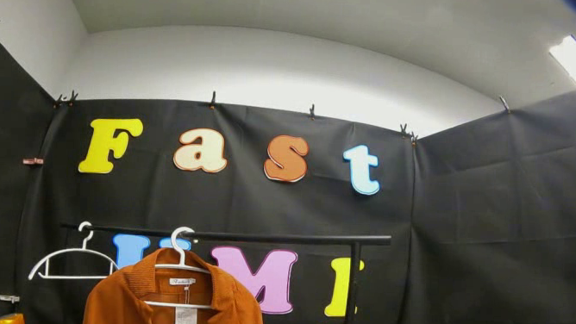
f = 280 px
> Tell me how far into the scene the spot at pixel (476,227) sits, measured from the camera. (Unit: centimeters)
97.8 cm
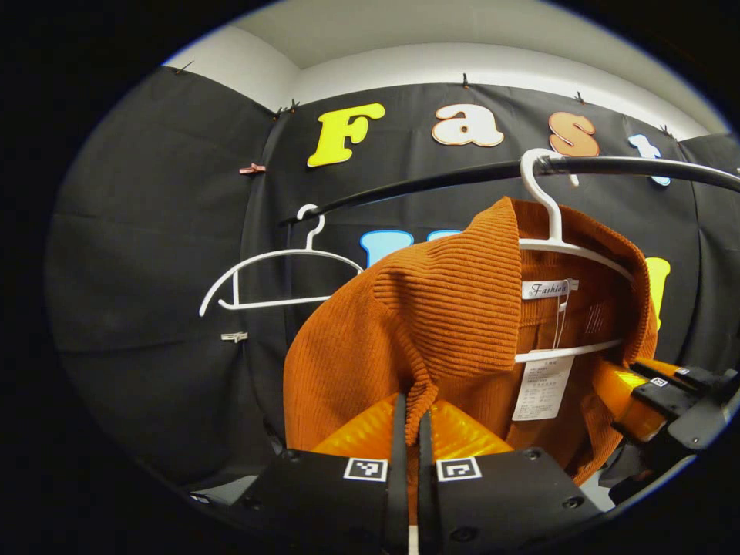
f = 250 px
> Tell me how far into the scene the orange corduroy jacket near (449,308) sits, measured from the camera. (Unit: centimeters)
11.2 cm
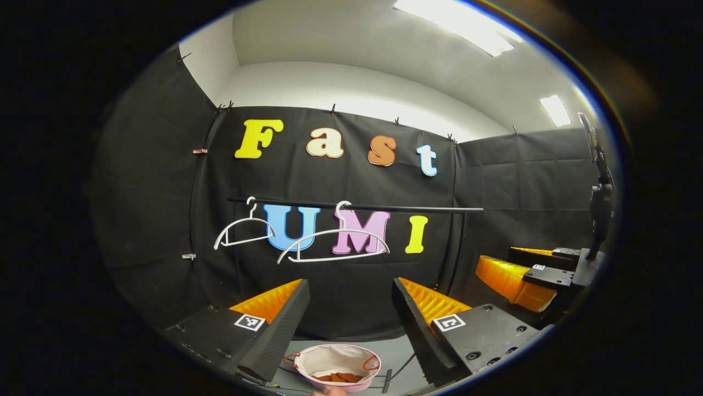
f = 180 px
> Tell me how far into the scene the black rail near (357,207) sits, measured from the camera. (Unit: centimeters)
52.6 cm
